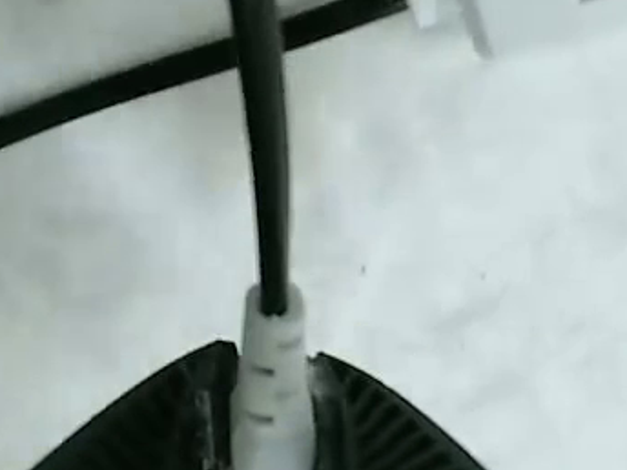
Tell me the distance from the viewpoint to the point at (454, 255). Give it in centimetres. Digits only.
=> 15.9
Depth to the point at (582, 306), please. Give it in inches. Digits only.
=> 6.4
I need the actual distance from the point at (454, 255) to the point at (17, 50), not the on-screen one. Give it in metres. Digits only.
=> 0.088
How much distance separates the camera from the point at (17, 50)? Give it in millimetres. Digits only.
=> 143
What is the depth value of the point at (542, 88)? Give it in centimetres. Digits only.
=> 14.3
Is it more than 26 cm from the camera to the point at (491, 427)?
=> No
